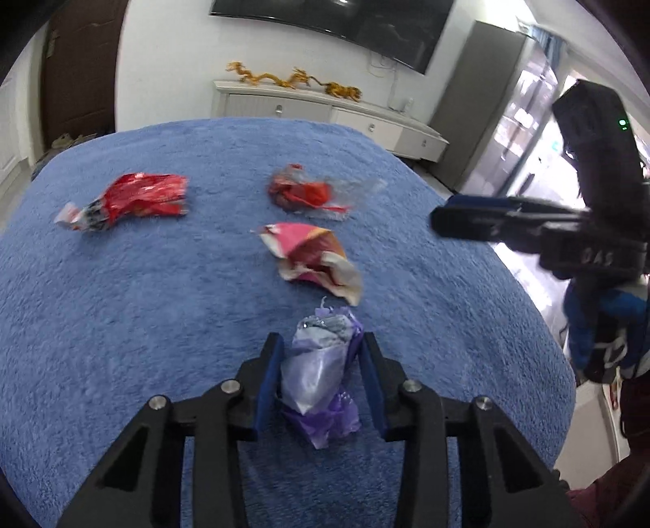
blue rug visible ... true
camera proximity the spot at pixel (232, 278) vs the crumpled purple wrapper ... the crumpled purple wrapper
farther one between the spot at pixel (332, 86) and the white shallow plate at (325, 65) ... not visible
